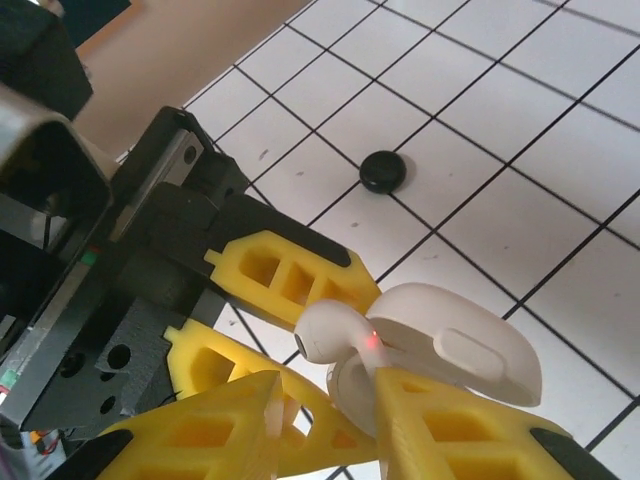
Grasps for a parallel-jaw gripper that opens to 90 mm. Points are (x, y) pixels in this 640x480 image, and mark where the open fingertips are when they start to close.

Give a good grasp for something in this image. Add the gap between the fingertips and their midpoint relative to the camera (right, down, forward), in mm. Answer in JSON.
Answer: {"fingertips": [[352, 185], [416, 166]], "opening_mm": 69, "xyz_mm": [68, -72, 420]}

